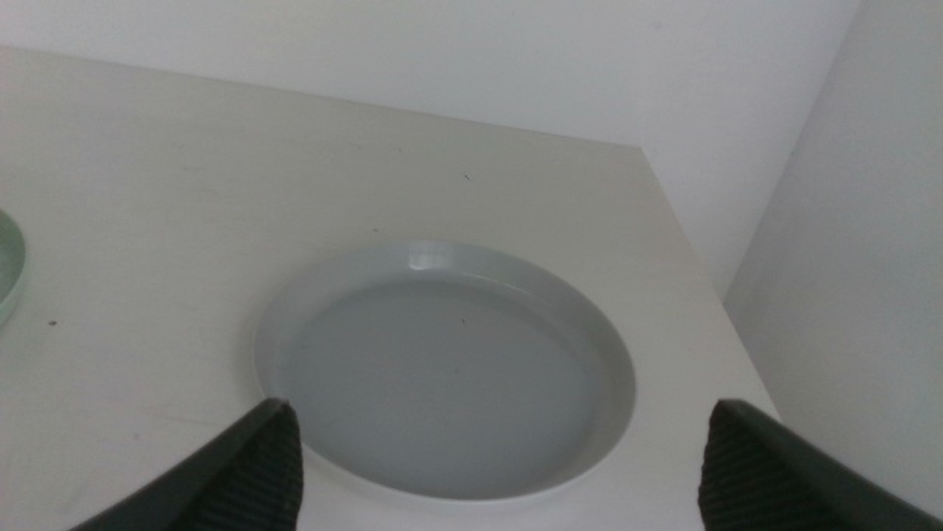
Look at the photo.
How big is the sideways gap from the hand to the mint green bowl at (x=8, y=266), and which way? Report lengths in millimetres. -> 251 mm to the left.
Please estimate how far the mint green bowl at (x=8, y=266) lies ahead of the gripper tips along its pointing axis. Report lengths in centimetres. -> 22.8 cm.
